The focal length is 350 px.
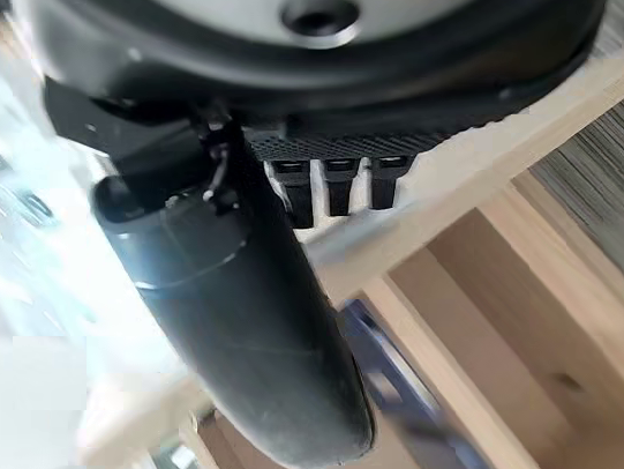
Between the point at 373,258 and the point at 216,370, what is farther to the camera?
the point at 373,258

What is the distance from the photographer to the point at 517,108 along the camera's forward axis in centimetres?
5.8

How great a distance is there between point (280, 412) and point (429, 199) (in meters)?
0.148

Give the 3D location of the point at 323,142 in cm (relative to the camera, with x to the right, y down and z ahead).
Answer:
(0.2, -1.9, 7.5)

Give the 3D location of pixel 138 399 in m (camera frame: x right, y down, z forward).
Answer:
(-0.079, 0.075, 0.154)

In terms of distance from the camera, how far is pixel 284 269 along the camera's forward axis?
0.061 m

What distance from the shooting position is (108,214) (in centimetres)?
5.3

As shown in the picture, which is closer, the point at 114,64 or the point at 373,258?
the point at 114,64

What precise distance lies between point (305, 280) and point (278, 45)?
0.038 meters

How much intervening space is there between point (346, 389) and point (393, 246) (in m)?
0.113

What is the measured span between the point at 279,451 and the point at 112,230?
57mm

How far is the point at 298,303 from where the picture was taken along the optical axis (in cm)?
6.3

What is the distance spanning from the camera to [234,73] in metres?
0.046

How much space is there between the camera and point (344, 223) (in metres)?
0.173

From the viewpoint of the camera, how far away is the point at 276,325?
2.37 inches

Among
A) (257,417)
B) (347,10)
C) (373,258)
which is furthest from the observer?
(373,258)

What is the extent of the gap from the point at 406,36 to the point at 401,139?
2.8 centimetres

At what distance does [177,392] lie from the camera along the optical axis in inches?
5.99

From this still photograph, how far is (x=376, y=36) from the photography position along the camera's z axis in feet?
0.149

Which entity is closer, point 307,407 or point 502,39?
point 502,39

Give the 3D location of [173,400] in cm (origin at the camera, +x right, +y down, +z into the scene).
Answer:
(-6.3, 7.5, 15.4)

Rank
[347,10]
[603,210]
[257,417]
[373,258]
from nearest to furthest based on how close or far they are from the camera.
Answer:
[347,10], [257,417], [373,258], [603,210]

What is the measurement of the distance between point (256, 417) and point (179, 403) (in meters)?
0.110
